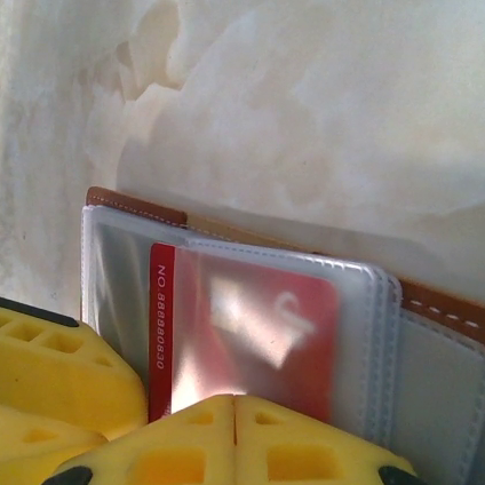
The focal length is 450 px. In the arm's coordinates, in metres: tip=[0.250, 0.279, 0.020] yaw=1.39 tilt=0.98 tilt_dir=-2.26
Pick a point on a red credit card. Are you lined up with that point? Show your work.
Red credit card: at (254, 325)
Where the gripper would land if it went straight down: (274, 406)
Offset right in the image ≈ 0.002 m
Offset up in the image ≈ 0.020 m
Image right, in the arm's axes = (cos(yaw), sin(yaw)) = (cos(1.39), sin(1.39)) = (0.180, 0.984)
Image up, in the arm's axes = (-sin(yaw), cos(yaw)) = (-0.984, 0.180)
Move = offset right × image right + offset up × image up = 0.002 × (0.180, 0.984) + 0.020 × (-0.984, 0.180) = (-0.019, 0.006) m
Goal = tip + move = (0.250, 0.279) + (-0.019, 0.006) = (0.231, 0.285) m
Length of the move = √((-0.019)² + 0.006²) = 0.01992 m
Lined up (within 0.02 m)? 0.01992 < 0.02, so yes
